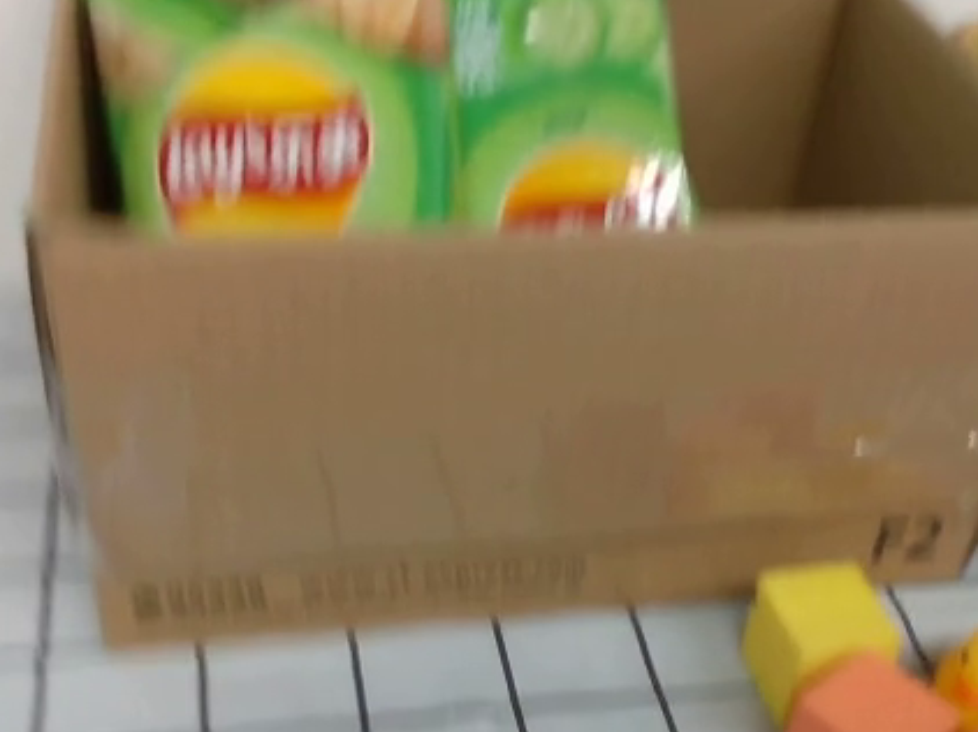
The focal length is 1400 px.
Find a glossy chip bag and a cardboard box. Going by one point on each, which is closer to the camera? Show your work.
Glossy chip bag: pixel (562, 63), depth ≈ 52.2 cm
Cardboard box: pixel (362, 429), depth ≈ 41.5 cm
Depths: 41.5 < 52.2
Answer: cardboard box
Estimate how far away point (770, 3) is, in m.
0.565
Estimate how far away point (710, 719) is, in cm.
46.9
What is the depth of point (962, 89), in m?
0.501
